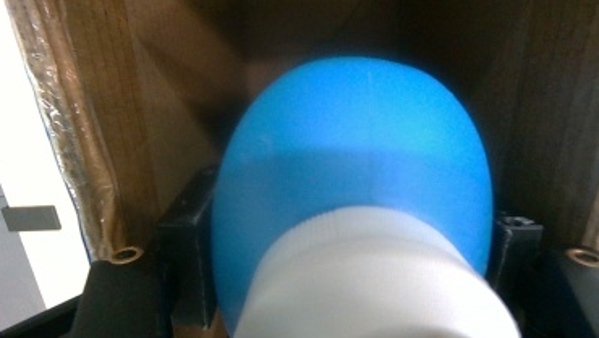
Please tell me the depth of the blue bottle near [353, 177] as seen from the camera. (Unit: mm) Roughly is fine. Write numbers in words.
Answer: seventy millimetres
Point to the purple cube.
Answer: no purple cube in this image
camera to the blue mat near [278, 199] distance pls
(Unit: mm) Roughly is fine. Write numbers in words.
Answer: no blue mat visible
